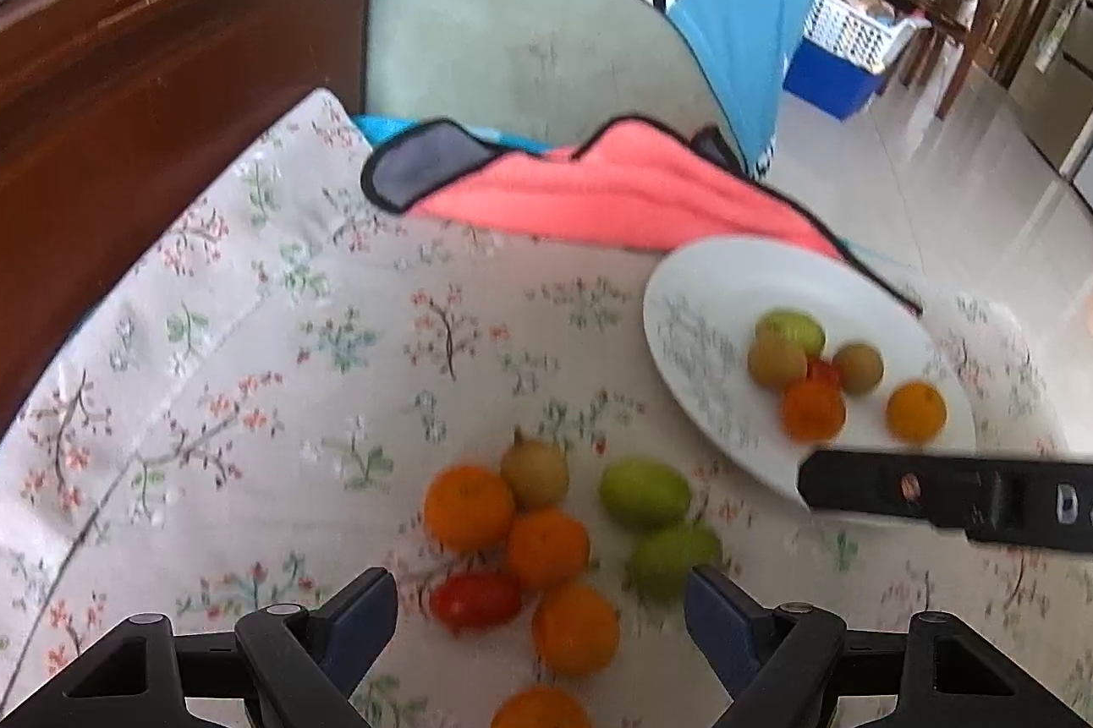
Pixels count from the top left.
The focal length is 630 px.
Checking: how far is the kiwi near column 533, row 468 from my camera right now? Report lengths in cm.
About 23.5 cm
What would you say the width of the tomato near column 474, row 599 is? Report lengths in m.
About 0.021 m
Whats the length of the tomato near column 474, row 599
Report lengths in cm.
About 3.2 cm
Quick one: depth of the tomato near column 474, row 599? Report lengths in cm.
About 20.5 cm
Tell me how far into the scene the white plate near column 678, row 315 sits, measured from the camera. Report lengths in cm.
About 31.8 cm
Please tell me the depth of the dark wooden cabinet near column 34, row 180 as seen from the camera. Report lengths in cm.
About 17.6 cm
